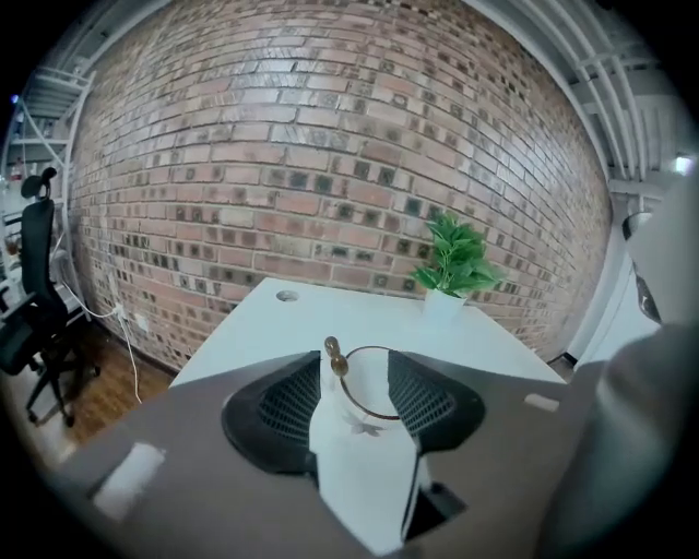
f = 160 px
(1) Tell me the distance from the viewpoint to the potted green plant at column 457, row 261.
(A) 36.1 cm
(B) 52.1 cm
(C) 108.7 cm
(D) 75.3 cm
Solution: (A) 36.1 cm
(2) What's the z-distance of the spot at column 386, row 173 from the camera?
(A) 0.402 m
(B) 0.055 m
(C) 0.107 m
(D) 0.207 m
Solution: (A) 0.402 m
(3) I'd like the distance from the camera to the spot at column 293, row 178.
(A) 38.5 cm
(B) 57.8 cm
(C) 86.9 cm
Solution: (A) 38.5 cm
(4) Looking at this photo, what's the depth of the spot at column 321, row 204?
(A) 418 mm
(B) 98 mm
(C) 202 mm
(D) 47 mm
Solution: (A) 418 mm
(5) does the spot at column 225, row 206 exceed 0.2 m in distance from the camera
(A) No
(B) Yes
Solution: (B) Yes
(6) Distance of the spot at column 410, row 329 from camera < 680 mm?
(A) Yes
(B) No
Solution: (A) Yes
